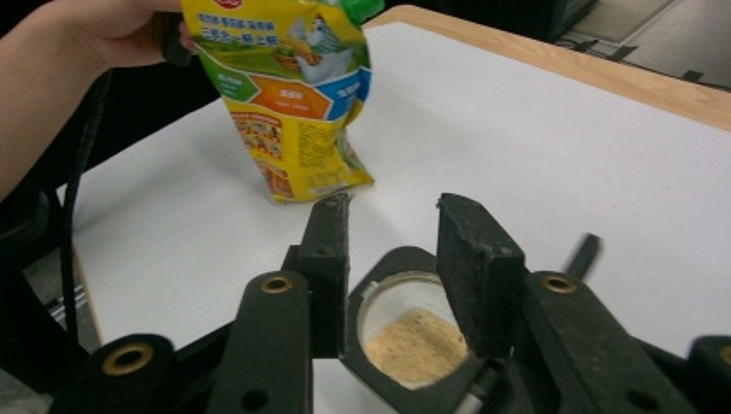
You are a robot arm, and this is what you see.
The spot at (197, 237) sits 358 mm from the camera.
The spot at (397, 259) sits 207 mm from the camera.
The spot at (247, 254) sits 334 mm from the camera.
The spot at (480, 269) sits 78 mm from the camera.
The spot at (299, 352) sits 56 mm from the camera.
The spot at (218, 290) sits 316 mm from the camera.
